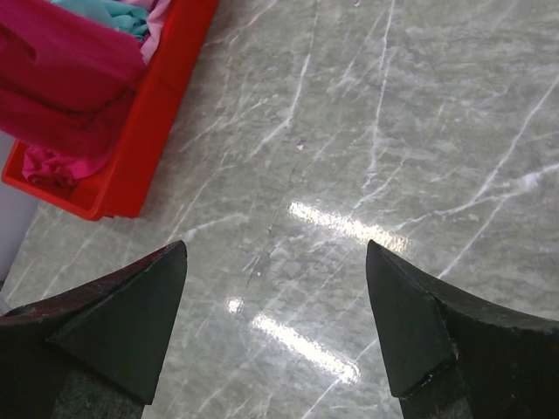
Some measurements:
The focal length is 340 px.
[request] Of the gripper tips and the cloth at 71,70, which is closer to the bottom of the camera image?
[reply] The gripper tips.
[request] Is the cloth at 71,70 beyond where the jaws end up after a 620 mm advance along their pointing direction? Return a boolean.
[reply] False
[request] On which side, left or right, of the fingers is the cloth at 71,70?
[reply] Left.
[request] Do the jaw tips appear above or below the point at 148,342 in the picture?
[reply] Above.
